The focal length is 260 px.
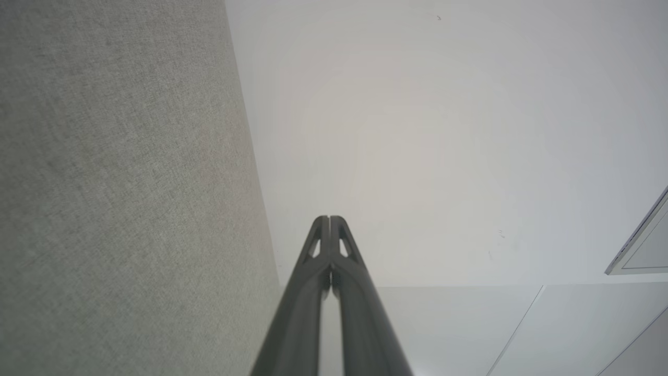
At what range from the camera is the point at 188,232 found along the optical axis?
218 millimetres

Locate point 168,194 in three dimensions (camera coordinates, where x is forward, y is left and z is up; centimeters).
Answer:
(19.4, 12.5, -1.2)

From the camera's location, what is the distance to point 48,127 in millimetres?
113

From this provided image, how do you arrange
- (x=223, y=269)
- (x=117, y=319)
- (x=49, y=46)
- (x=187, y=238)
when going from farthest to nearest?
1. (x=223, y=269)
2. (x=187, y=238)
3. (x=117, y=319)
4. (x=49, y=46)

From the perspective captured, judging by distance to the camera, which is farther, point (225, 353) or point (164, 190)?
point (225, 353)

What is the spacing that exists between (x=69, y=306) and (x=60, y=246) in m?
0.03

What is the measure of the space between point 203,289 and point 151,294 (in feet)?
0.22

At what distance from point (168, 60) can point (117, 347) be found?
20.5cm

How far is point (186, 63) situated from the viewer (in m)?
0.22

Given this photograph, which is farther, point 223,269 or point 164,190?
point 223,269

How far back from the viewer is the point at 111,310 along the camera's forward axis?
0.477ft

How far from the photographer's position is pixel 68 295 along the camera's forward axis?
0.400 feet

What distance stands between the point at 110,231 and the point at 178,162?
3.02 inches

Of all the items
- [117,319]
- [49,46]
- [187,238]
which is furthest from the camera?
[187,238]

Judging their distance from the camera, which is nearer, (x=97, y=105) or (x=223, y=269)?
(x=97, y=105)

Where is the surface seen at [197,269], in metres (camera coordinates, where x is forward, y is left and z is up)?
(0.229, 0.122, -0.082)

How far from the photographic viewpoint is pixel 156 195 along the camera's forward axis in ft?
0.59

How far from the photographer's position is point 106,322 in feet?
0.47

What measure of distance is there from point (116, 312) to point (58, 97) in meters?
0.12

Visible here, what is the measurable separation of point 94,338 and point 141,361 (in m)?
0.05

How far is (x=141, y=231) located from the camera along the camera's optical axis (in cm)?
16.7

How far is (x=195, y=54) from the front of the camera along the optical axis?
24.1 cm

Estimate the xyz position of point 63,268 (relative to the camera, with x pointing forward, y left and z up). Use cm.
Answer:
(12.0, 13.3, -4.5)
